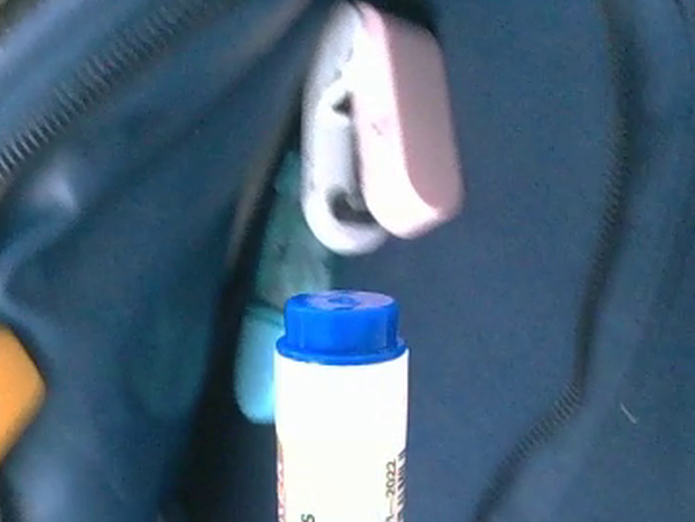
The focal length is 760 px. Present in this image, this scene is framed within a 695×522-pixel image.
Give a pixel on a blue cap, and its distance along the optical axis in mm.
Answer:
(342,327), 75 mm

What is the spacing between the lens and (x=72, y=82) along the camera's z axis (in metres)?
0.134

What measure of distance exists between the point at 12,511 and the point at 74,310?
0.147 ft

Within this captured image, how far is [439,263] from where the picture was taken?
20.6cm

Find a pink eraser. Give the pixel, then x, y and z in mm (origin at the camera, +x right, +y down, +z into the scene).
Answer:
(385, 138), at (10, -32, 205)

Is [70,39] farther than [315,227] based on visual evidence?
No

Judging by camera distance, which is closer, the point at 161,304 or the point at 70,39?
the point at 70,39

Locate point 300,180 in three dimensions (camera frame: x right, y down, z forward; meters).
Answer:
(-0.015, -0.025, 0.241)

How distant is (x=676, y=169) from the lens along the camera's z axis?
0.520ft

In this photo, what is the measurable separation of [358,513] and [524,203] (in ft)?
0.415

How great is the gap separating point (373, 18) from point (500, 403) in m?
0.107

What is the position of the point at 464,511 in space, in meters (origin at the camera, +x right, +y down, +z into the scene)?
(0.029, 0.062, 0.183)

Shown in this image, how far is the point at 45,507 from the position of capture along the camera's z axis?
0.161 m

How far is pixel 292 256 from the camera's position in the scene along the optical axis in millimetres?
242

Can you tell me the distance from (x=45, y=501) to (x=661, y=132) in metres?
0.153

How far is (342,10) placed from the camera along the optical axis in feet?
0.719

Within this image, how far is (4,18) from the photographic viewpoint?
2.557 m

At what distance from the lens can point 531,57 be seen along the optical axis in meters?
0.193

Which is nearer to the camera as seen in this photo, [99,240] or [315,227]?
[99,240]
